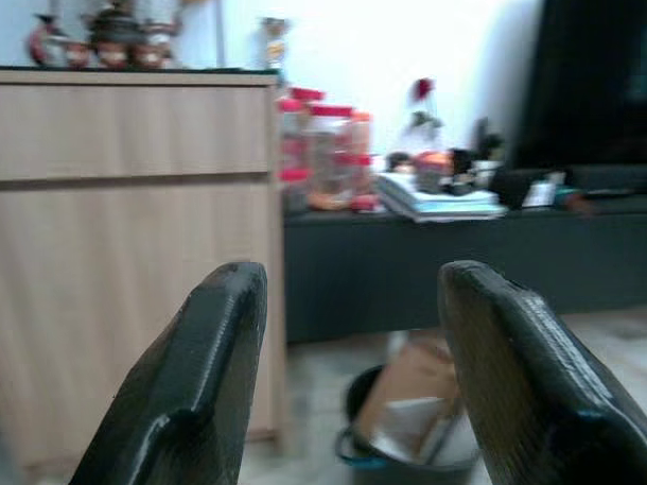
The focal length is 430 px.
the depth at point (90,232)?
Roughly 0.787 m.
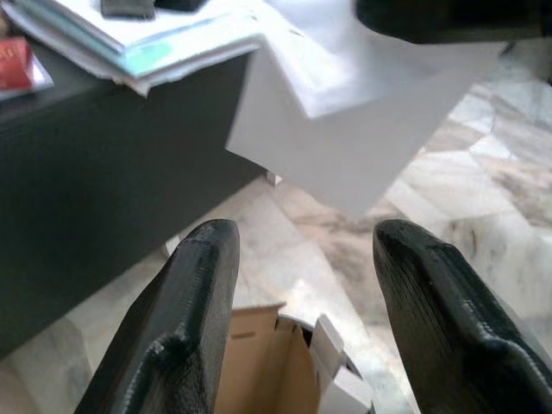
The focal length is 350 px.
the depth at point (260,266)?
Roughly 0.909 m.
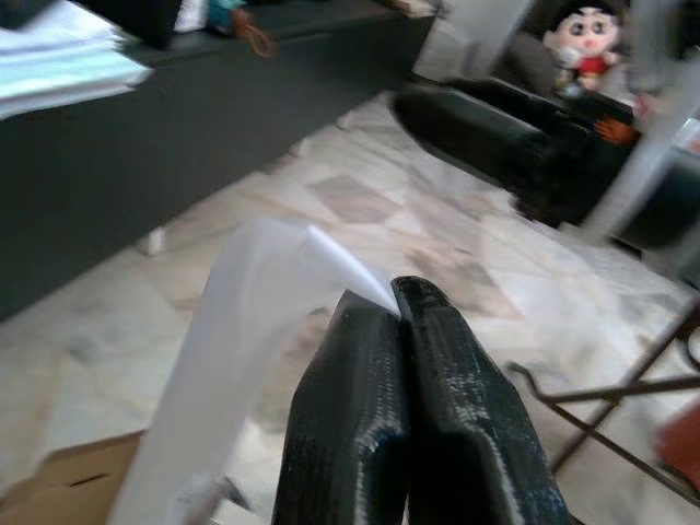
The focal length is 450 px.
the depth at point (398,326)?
Roughly 0.075 m.
